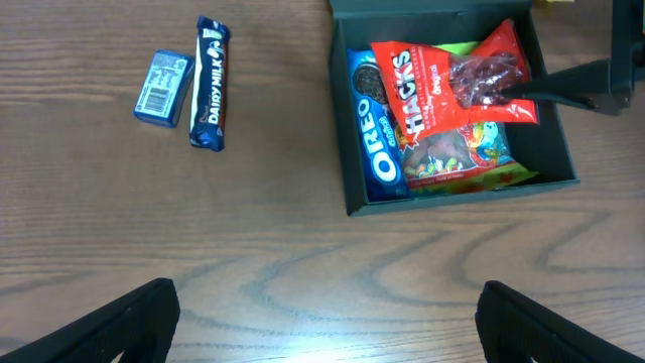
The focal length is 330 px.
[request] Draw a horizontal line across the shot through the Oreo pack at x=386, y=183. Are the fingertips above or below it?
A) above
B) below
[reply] B) below
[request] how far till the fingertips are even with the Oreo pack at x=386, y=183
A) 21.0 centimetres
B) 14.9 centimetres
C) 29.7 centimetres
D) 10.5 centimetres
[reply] A) 21.0 centimetres
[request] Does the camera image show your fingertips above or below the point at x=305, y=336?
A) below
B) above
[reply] B) above
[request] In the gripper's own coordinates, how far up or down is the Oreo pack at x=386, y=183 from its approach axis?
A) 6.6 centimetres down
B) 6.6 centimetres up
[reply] A) 6.6 centimetres down
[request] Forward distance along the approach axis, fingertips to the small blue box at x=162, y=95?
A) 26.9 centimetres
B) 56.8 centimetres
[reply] A) 26.9 centimetres
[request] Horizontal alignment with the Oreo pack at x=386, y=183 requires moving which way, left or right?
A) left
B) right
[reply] B) right
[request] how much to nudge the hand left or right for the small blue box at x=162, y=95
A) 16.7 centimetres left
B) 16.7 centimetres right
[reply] A) 16.7 centimetres left
